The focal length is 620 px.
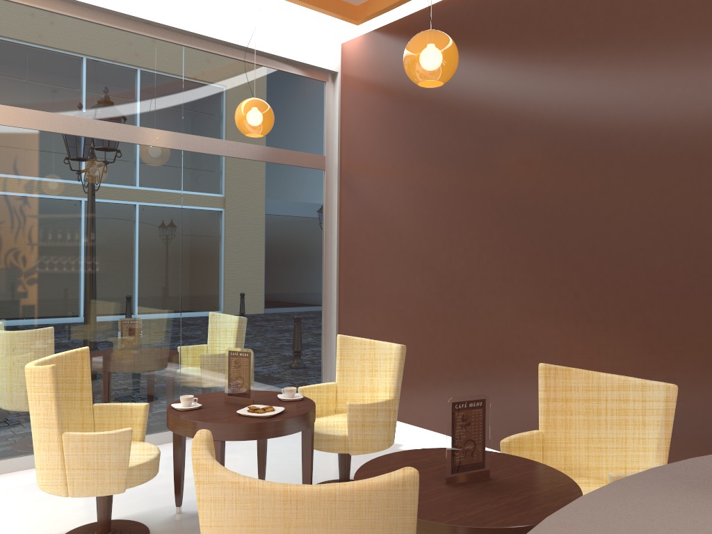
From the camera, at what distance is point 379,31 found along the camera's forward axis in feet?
19.3

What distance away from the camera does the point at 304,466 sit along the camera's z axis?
3.60 metres

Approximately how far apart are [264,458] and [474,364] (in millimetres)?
1856

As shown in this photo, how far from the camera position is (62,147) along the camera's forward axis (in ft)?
15.3

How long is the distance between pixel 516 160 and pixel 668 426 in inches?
97.4

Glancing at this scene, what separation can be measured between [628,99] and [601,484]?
2.35 m

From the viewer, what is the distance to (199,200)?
5407 millimetres

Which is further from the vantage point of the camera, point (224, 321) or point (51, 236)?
point (224, 321)

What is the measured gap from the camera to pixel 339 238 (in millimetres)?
6319

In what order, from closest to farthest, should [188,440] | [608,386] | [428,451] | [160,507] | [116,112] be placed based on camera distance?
[428,451], [608,386], [160,507], [116,112], [188,440]

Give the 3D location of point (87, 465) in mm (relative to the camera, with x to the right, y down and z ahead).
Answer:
(-1332, 984, 3057)

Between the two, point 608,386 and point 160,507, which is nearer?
point 608,386

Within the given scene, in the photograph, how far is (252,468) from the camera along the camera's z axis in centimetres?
461

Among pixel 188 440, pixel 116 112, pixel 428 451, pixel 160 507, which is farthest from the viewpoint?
pixel 188 440

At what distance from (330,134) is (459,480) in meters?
4.57

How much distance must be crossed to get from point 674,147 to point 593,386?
1.54 metres

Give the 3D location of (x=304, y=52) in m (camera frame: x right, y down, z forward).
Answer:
(-0.50, -2.10, 6.03)

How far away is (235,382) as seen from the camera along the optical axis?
12.3 ft

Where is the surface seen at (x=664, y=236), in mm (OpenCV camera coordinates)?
(1833, -180, 3665)

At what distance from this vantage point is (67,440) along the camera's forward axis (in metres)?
3.04

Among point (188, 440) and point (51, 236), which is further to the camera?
point (188, 440)

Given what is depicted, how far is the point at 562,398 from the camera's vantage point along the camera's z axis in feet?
10.5

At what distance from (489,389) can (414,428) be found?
42.8 inches
